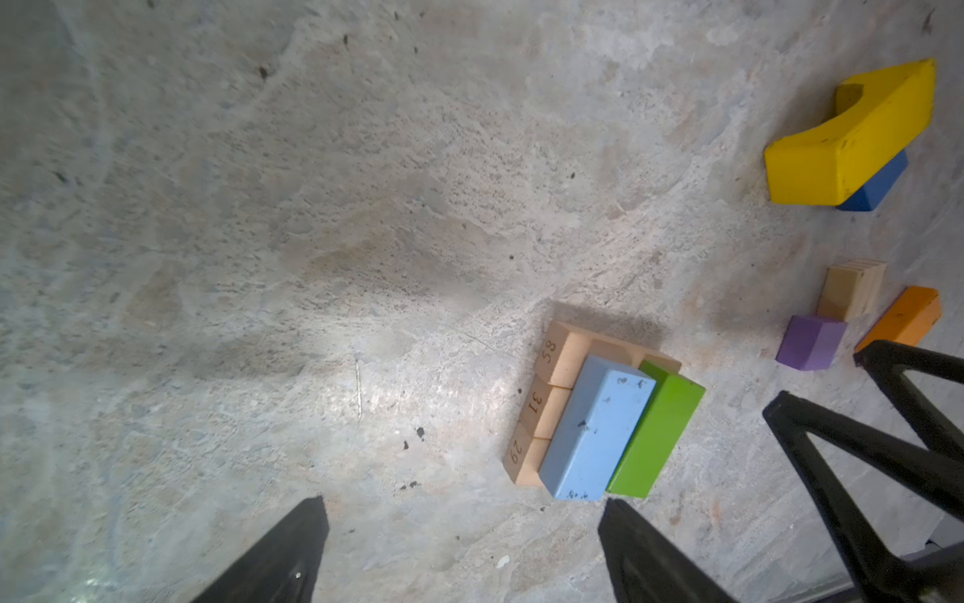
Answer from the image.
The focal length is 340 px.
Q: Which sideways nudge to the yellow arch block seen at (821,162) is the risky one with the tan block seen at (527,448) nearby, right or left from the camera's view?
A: Left
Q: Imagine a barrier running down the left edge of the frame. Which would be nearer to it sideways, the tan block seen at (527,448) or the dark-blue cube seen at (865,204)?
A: The tan block
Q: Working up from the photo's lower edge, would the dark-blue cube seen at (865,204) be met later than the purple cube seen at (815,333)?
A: Yes
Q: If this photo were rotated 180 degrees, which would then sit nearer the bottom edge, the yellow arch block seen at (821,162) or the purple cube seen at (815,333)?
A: The yellow arch block
